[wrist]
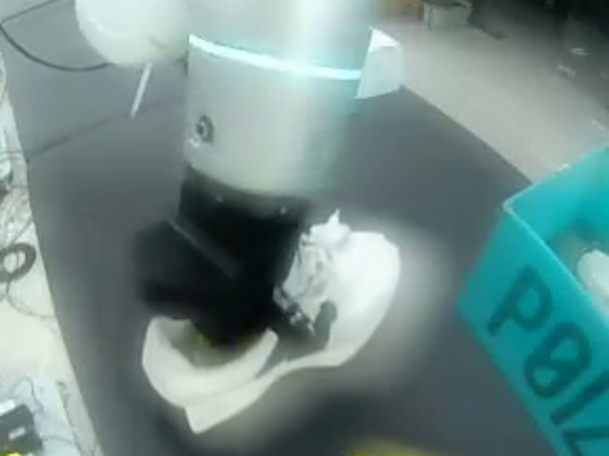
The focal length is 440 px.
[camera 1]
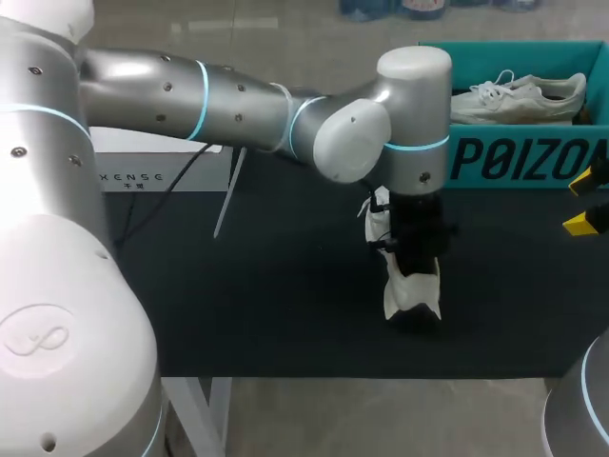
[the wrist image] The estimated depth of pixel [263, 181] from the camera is 23.8 centimetres.
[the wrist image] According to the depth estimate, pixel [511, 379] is 41.8 centimetres from the camera.
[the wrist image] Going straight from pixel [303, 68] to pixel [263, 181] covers 6.6 centimetres.
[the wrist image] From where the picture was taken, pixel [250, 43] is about 19.8 centimetres away.
